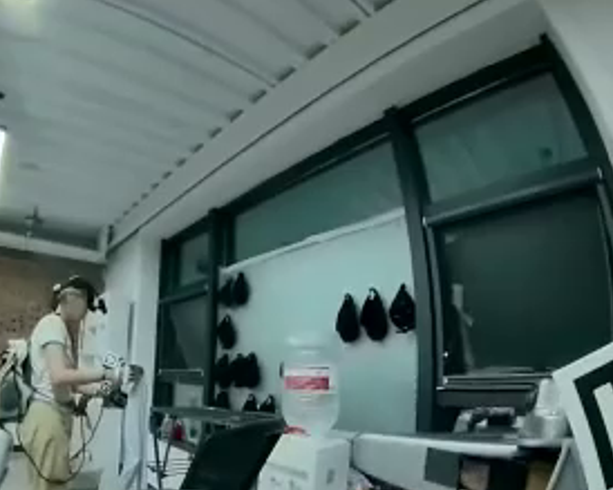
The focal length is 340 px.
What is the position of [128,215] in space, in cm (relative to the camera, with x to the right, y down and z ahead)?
(-231.6, -48.6, 418.9)

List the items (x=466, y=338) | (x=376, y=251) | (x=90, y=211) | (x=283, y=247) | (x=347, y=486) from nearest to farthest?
(x=347, y=486) < (x=466, y=338) < (x=376, y=251) < (x=283, y=247) < (x=90, y=211)

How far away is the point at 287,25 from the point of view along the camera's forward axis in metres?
2.232

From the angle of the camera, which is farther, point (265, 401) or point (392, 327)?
point (265, 401)

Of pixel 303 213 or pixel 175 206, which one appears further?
pixel 175 206

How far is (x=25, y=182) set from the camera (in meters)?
3.069

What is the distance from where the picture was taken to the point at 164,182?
3675mm

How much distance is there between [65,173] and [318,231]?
2.763 metres

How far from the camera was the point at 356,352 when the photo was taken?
2.370 m

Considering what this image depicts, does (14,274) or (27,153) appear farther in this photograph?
(14,274)

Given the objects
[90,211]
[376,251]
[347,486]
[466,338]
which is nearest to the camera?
[347,486]

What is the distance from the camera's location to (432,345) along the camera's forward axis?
76.76 inches

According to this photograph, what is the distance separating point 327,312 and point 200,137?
1.963 meters

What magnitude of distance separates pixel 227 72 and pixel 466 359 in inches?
98.29

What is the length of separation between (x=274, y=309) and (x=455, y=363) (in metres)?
1.466

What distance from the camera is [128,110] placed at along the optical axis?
2.606m

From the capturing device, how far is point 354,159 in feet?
9.470

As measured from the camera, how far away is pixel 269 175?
3.275 m

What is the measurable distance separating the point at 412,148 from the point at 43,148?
3.210 meters

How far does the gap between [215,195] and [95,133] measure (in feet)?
4.396

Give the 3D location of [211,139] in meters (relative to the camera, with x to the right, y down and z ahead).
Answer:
(-0.840, -1.029, 3.205)

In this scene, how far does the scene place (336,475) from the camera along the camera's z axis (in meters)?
1.502

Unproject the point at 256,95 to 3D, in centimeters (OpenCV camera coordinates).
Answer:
(-34.1, -122.4, 278.7)
